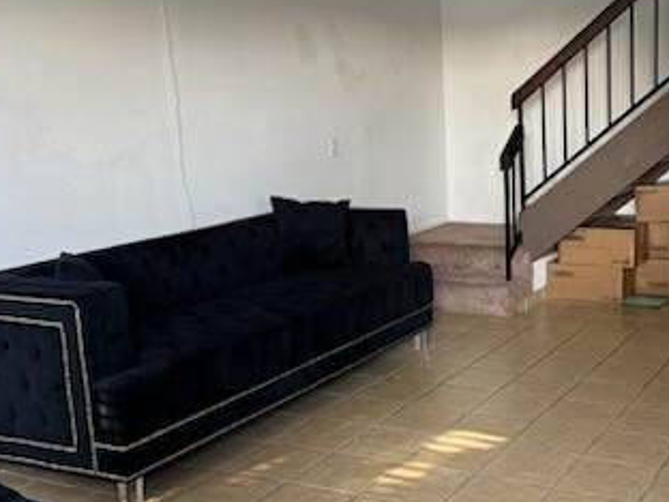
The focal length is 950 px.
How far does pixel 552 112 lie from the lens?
22.7 feet

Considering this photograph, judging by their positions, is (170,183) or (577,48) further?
(577,48)

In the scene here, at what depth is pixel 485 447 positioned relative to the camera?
12.8ft

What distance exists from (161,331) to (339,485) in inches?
40.3

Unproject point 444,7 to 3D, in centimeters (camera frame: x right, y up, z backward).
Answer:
(85, 187, -726)

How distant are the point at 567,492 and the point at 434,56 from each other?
14.7ft

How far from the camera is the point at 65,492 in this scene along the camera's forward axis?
12.7ft

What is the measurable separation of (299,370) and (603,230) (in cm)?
279

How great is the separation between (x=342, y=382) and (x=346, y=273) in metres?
0.58

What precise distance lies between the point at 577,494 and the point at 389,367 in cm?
184

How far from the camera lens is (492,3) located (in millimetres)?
7035

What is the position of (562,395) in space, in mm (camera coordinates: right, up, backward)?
(1087, -689, -4440)

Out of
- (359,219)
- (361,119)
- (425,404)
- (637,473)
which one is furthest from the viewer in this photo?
(361,119)

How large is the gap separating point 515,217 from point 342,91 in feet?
4.87

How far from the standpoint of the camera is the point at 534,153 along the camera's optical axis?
7.05 m

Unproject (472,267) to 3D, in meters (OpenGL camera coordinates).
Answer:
(0.91, -0.11, -6.21)

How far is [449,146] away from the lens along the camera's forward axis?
7368 millimetres

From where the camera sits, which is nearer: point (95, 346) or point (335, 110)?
point (95, 346)

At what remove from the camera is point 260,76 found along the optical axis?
5.45 meters

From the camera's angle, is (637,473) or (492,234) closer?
(637,473)

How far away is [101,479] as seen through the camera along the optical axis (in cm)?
360

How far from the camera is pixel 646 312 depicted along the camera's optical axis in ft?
19.1

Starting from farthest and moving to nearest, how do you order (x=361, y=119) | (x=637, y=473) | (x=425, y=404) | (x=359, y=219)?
(x=361, y=119), (x=359, y=219), (x=425, y=404), (x=637, y=473)
